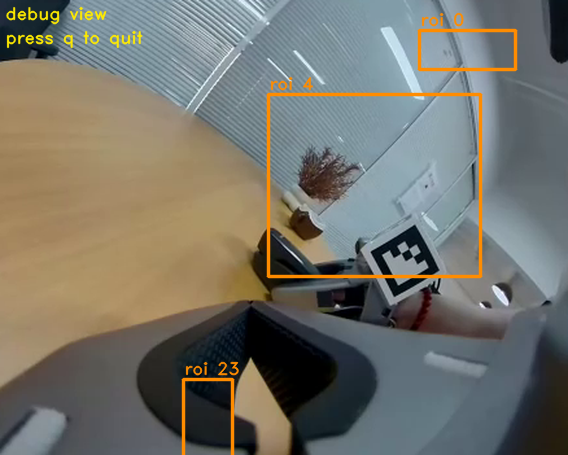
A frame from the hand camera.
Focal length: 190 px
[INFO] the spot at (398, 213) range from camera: 175 cm
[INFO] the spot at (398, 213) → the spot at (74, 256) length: 207 cm
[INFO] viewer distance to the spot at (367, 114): 104 cm
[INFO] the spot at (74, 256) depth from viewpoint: 9 cm
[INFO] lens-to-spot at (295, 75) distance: 79 cm
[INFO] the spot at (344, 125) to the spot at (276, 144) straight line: 42 cm
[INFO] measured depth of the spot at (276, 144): 100 cm
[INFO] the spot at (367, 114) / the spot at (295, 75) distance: 52 cm
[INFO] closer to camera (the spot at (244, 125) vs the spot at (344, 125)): The spot at (244, 125)
